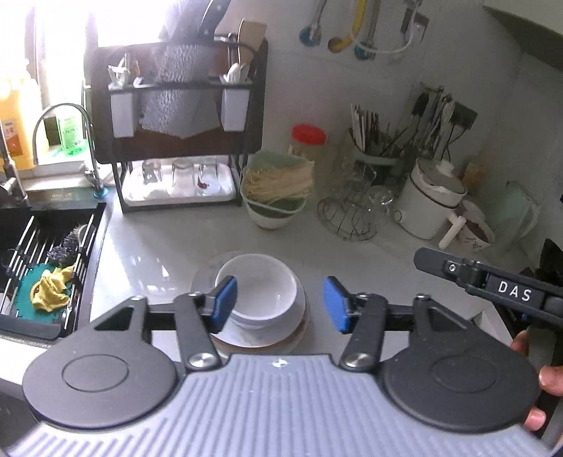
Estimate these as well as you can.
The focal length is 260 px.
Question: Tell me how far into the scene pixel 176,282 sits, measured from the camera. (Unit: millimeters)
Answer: Depth: 444mm.

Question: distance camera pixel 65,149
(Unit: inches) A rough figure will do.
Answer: Roughly 22in.

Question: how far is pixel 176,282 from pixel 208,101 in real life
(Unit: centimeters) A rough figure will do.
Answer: Just about 34cm.

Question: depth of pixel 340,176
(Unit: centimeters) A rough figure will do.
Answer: I'd say 64cm.

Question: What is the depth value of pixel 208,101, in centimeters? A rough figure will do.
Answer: Pixel 208,101 sits about 46cm away.

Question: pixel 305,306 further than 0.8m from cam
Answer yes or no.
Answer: No

